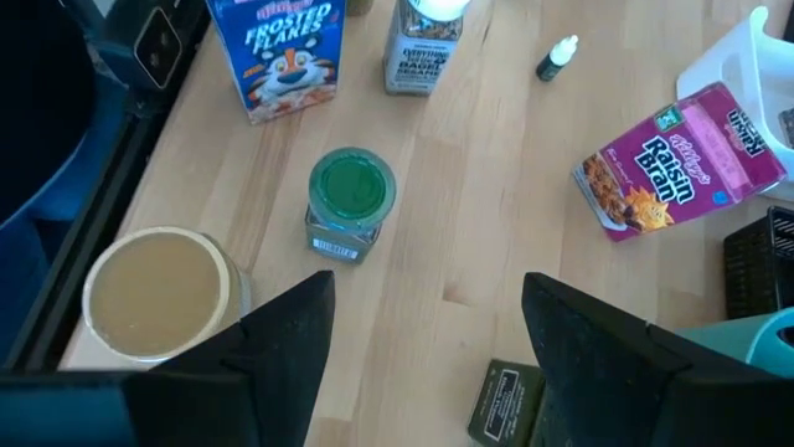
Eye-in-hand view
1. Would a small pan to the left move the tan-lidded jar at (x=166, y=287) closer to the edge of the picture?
No
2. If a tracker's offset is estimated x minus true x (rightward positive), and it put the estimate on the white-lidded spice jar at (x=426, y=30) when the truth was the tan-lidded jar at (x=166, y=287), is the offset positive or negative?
Positive
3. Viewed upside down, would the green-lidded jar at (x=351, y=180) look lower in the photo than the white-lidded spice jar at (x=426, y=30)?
No
